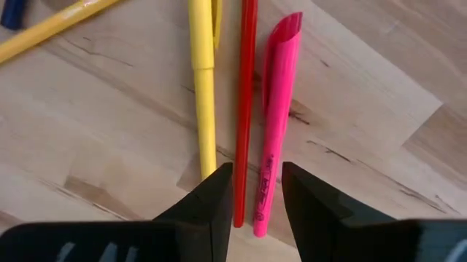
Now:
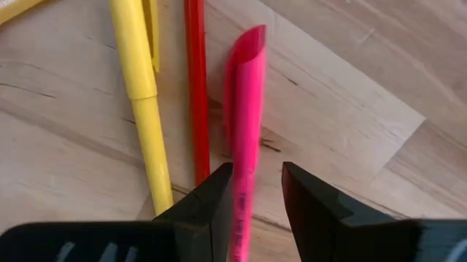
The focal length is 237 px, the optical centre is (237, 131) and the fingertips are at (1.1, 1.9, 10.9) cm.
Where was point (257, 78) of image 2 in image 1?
[291, 57]
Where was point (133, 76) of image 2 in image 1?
[198, 49]
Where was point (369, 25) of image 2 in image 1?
[395, 17]
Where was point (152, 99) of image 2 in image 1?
[209, 70]
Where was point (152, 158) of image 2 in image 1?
[204, 124]
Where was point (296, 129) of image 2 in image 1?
[324, 105]
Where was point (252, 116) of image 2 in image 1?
[284, 90]
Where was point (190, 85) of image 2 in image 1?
[240, 61]
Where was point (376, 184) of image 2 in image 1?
[394, 161]
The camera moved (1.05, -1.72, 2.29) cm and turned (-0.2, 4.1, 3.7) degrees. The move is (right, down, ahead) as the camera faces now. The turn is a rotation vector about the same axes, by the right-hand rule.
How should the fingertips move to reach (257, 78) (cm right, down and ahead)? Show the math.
Same point in image 1: (291, 57)
Lens distortion: small
Corrected for the turn = (291, 57) rotated by (0.2, -4.1, -3.7) degrees = (269, 54)
Parallax in y = 54 - 78 = -24 px
Pixels from centre = 54 - 131 = -77 px
Depth = (focal length * move down - pixels from centre * move ahead) / parallax = (237 * (-1.72) - (-77) * 2.29) / (-24) = (-407.64 - (-176.33)) / (-24) = -231.31 / (-24) = 9.6 cm
Right of the camera = (x - centre x) * depth / focal length = (257 - 237) * 9.6 / 237 = 0.8 cm
Down from the camera = (y - centre y) * depth / focal length = (78 - 131) * 9.6 / 237 = -2.1 cm
From the fingertips = (right, down, depth) - fingertips = (0.8, -2.1, 9.6) - (1.1, 1.9, 10.9) = (-0.3, -4.0, -1.3) cm
Would closing now pinch that exact spot? no
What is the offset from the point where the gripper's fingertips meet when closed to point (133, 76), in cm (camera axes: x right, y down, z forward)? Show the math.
Same point in image 1: (198, 49)
Lens distortion: small
Corrected for the turn = (198, 49) rotated by (0.2, -4.1, -3.7) degrees = (175, 50)
Parallax in x = 175 - 133 = 42 px
Pixels from centre = 175 - 237 = -62 px
Depth = (focal length * move right - pixels from centre * move ahead) / parallax = (237 * 1.05 - (-62) * 2.29) / 42 = (248.85 - (-141.98)) / 42 = 390.83 / 42 = 9.3 cm
Right of the camera = (x - centre x) * depth / focal length = (133 - 237) * 9.3 / 237 = -4.1 cm
Down from the camera = (y - centre y) * depth / focal length = (76 - 131) * 9.3 / 237 = -2.2 cm
From the fingertips = (right, down, depth) - fingertips = (-4.1, -2.2, 9.3) - (1.1, 1.9, 10.9) = (-5.2, -4.1, -1.6) cm
Would closing now pinch that exact spot? no
